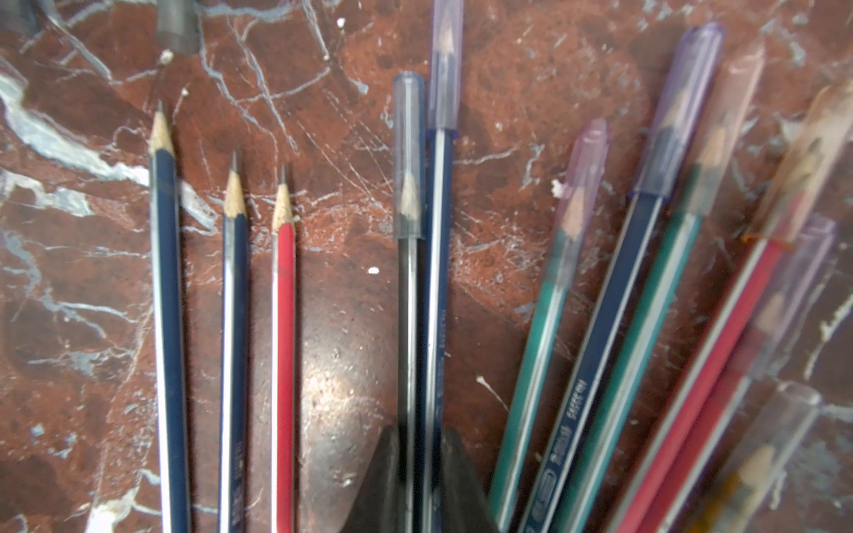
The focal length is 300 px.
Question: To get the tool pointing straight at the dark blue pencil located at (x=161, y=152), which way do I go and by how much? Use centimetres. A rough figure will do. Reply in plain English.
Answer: Just 8 cm to the left and 8 cm up.

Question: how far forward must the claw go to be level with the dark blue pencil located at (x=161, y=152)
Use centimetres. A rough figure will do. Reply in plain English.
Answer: 4 cm or so.

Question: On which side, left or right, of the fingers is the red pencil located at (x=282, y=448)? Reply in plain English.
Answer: The answer is left.

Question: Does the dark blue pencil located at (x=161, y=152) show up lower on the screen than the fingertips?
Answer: No.

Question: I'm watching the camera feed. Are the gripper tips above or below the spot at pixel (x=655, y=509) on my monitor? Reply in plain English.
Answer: In the image, the gripper tips are above the spot at pixel (x=655, y=509).

